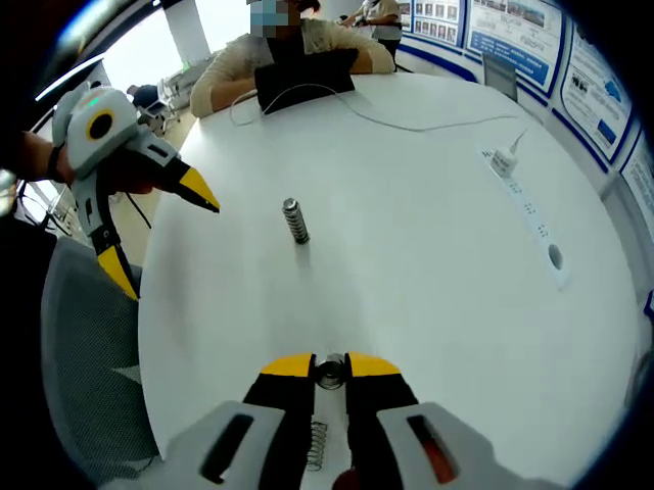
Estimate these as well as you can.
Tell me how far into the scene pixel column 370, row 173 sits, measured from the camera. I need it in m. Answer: About 0.264 meters
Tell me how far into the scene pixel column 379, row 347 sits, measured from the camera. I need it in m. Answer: About 0.169 meters
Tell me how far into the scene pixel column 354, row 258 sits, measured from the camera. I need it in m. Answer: About 0.210 meters
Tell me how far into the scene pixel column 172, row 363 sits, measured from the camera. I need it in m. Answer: About 0.166 meters
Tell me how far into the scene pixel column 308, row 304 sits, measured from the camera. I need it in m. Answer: About 0.192 meters
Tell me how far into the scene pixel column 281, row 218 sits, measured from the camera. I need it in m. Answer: About 0.240 meters
